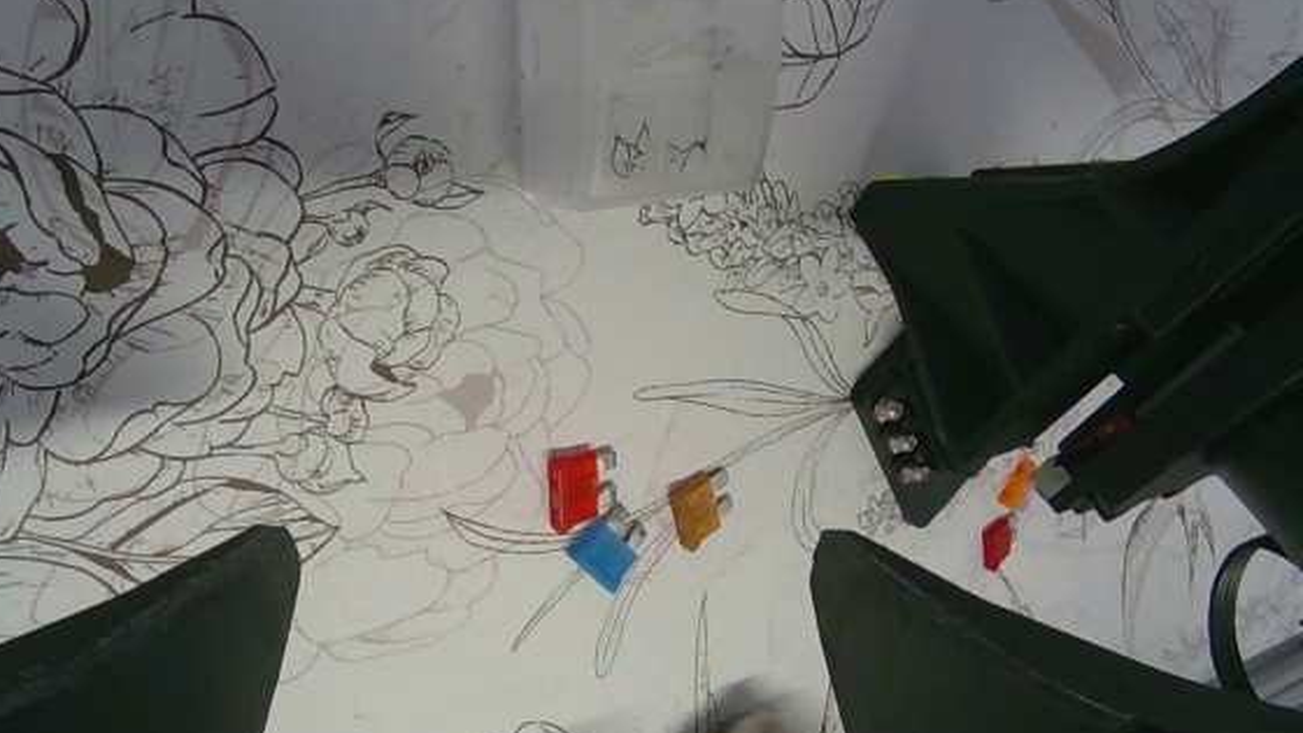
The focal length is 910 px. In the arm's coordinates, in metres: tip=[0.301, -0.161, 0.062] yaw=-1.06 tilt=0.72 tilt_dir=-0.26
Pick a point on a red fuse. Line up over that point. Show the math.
Red fuse: at (582, 492)
Spot straight below the gripper: (389, 432)
Gap right in the picture ≈ 0.047 m
Gap up in the picture ≈ -0.024 m
Picture right, in the arm's axes = (cos(yaw), sin(yaw)) = (cos(-1.06), sin(-1.06)) = (0.489, -0.872)
Picture up, in the arm's axes = (-sin(yaw), cos(yaw)) = (0.872, 0.489)
Move = gap right * picture right + gap up * picture up = 0.047 * (0.489, -0.872) + (-0.024) * (0.872, 0.489) = (0.002, -0.053) m
Target = tip + move = (0.301, -0.161) + (0.002, -0.053) = (0.303, -0.214) m
Length of the move = sqrt(0.002^2 + (-0.053)^2) = 0.053 m
Lined up before the move (within 0.02 m)? 0.053 >= 0.02, so no
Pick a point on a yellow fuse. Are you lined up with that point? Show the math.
Yellow fuse: at (701, 508)
Spot straight below the gripper: (389, 432)
Gap right in the picture ≈ 0.087 m
Gap up in the picture ≈ -0.039 m
Picture right, in the arm's axes = (cos(yaw), sin(yaw)) = (cos(-1.06), sin(-1.06)) = (0.489, -0.872)
Picture up, in the arm's axes = (-sin(yaw), cos(yaw)) = (0.872, 0.489)
Move = gap right * picture right + gap up * picture up = 0.087 * (0.489, -0.872) + (-0.039) * (0.872, 0.489) = (0.009, -0.095) m
Target = tip + move = (0.301, -0.161) + (0.009, -0.095) = (0.310, -0.256) m
Length of the move = sqrt(0.009^2 + (-0.095)^2) = 0.095 m
Lined up (within 0.02 m)? 0.095 >= 0.02, so no
